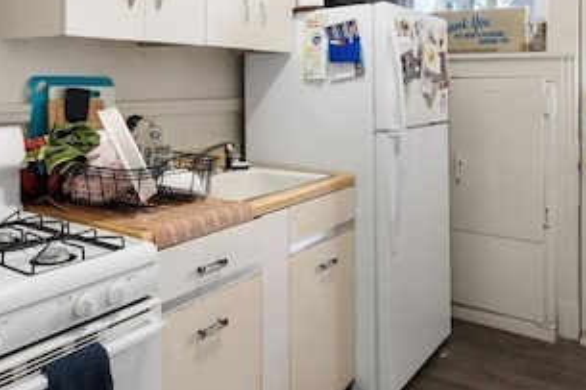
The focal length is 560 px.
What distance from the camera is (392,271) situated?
2295 mm

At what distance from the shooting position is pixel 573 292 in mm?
2926

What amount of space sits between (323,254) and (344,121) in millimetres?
532

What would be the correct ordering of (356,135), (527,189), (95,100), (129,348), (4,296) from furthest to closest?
(527,189), (356,135), (95,100), (129,348), (4,296)

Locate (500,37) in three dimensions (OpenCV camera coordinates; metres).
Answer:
(1.10, -0.84, 2.90)

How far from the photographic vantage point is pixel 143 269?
52.1 inches

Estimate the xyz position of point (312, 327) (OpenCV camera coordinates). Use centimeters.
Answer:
(7, 46, 208)

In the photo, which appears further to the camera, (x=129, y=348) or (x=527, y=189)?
(x=527, y=189)

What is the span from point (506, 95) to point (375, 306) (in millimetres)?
1350

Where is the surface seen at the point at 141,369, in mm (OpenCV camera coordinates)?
(-338, 382, 1328)

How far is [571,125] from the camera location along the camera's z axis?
110 inches

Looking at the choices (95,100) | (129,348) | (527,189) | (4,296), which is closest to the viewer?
(4,296)

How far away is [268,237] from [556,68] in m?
1.85

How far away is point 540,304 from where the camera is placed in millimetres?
2956

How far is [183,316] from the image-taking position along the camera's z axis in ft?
4.98

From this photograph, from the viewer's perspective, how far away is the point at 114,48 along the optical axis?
1983 millimetres

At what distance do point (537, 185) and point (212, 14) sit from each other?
1892 mm

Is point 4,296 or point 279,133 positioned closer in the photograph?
point 4,296

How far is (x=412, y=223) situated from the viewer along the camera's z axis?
2.41 metres

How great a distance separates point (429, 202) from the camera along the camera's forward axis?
8.38 feet

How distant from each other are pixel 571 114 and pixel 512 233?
68 cm

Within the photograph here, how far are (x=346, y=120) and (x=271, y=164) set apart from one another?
41cm

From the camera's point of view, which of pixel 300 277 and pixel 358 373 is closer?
pixel 300 277
